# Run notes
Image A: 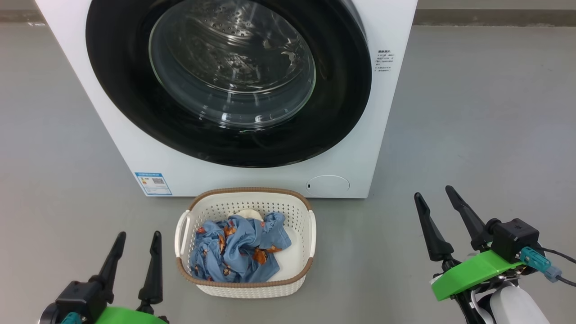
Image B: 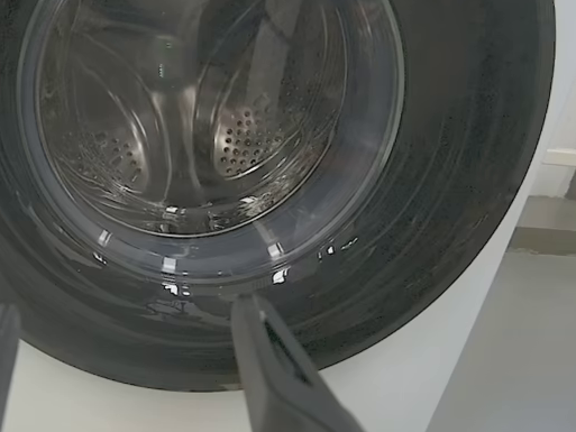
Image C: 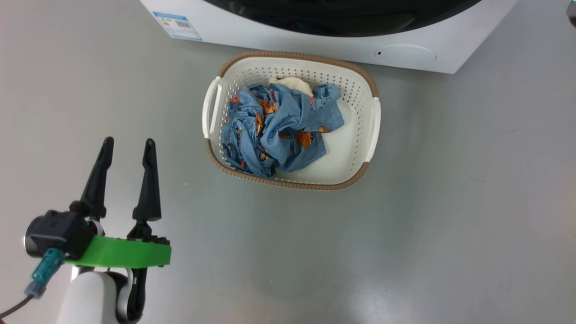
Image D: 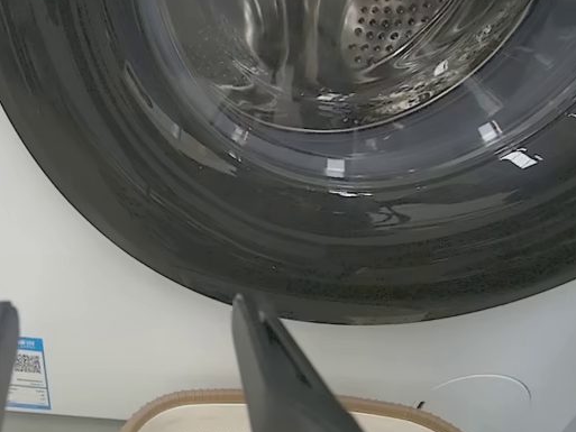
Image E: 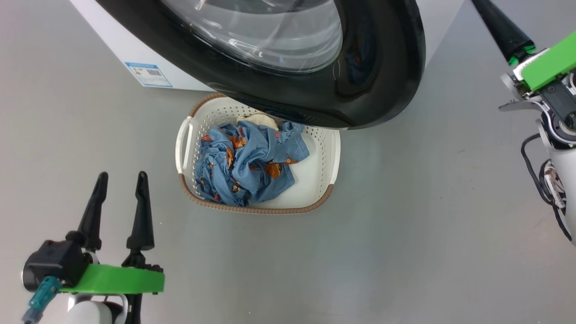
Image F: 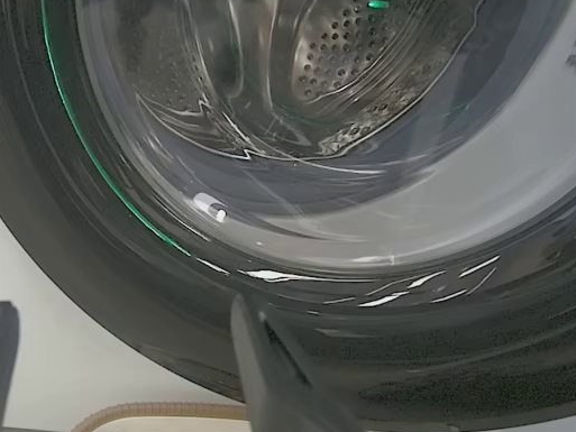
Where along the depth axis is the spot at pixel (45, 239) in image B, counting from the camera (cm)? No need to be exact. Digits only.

41

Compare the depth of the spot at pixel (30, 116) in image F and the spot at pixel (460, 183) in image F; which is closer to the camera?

spot at pixel (30, 116) in image F

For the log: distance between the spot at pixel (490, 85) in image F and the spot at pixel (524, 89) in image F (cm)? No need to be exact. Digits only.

2

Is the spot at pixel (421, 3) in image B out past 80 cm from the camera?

No.

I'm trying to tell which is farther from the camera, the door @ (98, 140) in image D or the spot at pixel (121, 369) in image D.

spot at pixel (121, 369) in image D

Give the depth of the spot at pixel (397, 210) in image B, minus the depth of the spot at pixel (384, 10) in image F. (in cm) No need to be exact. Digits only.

7

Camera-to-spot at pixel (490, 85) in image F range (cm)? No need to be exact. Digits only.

42

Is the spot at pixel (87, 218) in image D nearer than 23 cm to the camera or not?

No.

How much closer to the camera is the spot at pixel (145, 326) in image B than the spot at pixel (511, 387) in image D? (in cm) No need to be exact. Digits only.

9

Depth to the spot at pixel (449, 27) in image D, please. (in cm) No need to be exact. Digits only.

39

